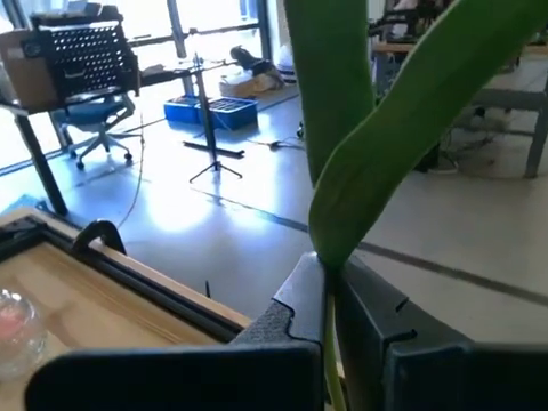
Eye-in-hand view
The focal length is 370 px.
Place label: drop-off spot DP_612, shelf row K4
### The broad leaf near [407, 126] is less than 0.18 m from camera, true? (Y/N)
Y

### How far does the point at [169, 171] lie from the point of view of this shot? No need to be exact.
3.2 m

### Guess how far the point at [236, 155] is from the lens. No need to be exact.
3.4 m

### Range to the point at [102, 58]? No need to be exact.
2.2 m

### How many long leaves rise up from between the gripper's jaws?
There are two long leaves.

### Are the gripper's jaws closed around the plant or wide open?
The jaws are closed around the base of the plant.

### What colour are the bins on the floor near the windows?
The bins are blue.

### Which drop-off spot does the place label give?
The label gives drop-off spot DP_612.

